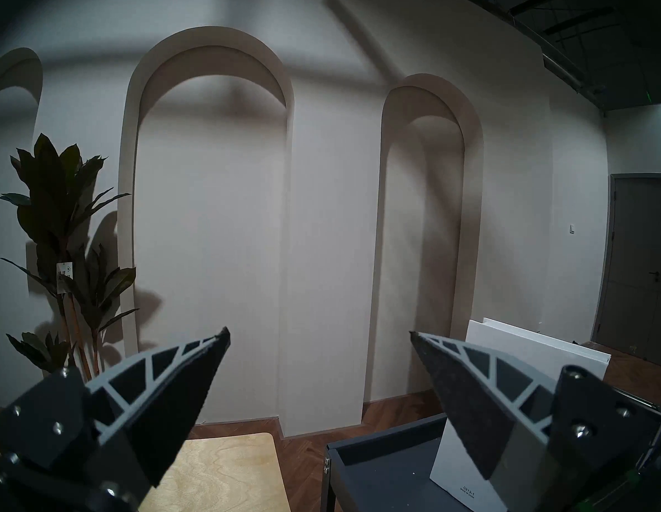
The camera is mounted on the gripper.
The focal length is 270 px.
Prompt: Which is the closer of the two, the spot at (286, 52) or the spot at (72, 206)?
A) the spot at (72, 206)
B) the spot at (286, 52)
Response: A

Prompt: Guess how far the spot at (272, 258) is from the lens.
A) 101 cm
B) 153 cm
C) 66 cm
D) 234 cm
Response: B

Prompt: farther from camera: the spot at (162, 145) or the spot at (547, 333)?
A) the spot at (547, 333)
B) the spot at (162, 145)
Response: A

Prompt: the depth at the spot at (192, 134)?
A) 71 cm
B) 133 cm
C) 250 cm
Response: B

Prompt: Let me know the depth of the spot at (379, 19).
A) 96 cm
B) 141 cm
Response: B

